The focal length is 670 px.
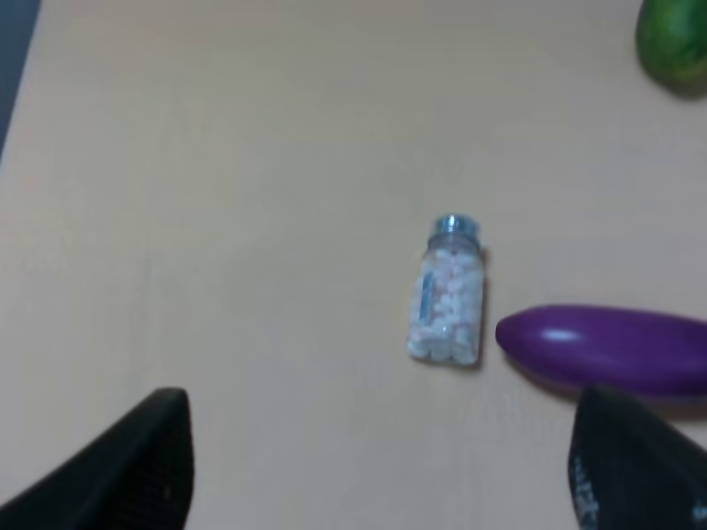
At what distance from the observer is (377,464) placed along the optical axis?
1.198 feet

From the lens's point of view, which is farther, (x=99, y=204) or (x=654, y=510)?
(x=99, y=204)

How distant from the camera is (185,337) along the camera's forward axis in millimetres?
403

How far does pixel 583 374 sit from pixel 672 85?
0.880 feet

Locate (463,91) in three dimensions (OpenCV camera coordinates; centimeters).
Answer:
(7.8, -13.3, 50.2)

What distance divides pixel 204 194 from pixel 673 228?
310mm

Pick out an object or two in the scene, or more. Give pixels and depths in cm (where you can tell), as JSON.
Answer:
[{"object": "clear pill bottle", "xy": [447, 293]}, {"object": "purple eggplant", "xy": [608, 348], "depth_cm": 35.4}]

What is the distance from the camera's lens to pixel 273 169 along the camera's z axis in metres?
0.466

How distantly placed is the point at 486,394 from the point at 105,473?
1.042ft

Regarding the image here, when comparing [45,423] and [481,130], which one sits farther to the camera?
[481,130]

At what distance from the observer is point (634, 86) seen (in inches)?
19.81

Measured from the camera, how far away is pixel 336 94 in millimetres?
502

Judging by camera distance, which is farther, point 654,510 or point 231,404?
point 231,404

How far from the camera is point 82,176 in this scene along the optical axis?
465 millimetres

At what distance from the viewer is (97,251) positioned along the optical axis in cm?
43.4

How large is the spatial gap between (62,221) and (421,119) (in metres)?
0.257

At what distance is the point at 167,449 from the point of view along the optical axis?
0.100 metres

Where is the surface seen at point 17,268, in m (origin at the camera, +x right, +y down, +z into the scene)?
(-0.217, 0.000, 0.428)
